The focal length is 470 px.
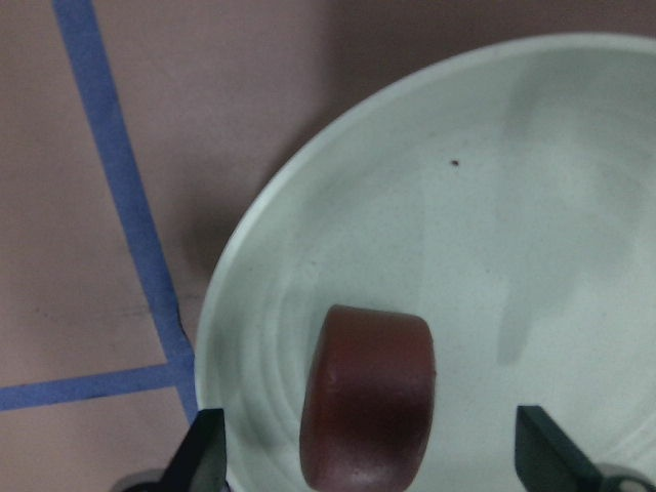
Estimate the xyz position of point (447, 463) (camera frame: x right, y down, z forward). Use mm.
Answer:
(45, 86, 187)

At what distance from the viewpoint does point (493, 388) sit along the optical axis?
17.5 cm

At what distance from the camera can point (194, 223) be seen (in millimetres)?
149

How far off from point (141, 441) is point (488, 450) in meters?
0.13

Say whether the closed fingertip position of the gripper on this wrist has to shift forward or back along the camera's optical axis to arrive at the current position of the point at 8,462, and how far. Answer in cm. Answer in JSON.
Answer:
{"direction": "forward", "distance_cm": 2.3}

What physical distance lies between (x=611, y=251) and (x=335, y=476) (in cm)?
11.2

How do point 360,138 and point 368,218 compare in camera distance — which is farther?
point 368,218

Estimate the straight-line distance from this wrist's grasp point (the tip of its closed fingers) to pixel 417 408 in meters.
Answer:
0.04

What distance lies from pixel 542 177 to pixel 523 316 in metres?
0.05

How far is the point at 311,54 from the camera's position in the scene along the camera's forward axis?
131mm

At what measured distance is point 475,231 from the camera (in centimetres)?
15.0

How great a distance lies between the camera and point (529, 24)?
0.429ft

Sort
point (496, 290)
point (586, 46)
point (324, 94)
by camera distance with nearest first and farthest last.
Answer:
1. point (586, 46)
2. point (324, 94)
3. point (496, 290)

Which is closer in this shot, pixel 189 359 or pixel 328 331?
pixel 328 331

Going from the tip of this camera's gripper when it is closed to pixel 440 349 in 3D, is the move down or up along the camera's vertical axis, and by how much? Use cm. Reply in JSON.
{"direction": "up", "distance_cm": 2.2}

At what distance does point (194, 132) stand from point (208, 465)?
0.09 metres

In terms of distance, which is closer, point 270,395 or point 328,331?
point 328,331

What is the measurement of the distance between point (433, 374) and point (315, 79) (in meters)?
0.09

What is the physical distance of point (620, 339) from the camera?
0.17 meters

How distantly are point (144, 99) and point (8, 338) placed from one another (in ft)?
0.32

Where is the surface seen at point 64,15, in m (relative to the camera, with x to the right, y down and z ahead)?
(-0.072, -0.061, 0.126)

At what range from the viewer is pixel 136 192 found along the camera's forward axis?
5.68 inches

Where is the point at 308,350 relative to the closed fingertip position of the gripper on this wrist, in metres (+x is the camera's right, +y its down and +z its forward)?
(-0.020, -0.022, 0.003)

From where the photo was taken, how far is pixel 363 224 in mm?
147

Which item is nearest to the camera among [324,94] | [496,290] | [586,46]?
[586,46]

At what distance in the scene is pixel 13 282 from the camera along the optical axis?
0.15 m

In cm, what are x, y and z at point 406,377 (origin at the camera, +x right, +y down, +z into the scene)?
(2.0, 3.7, 13.1)
